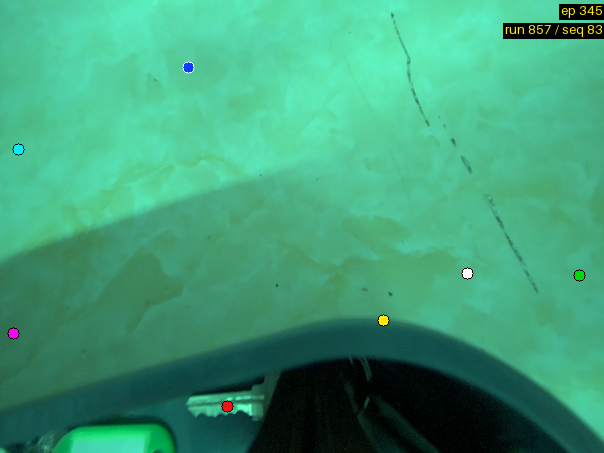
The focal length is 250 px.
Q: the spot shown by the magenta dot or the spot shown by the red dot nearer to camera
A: the spot shown by the red dot
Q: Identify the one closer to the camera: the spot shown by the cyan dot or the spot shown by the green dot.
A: the spot shown by the green dot
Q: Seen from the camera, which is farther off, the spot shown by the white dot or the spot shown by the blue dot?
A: the spot shown by the blue dot
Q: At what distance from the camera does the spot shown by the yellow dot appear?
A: 10.8 cm
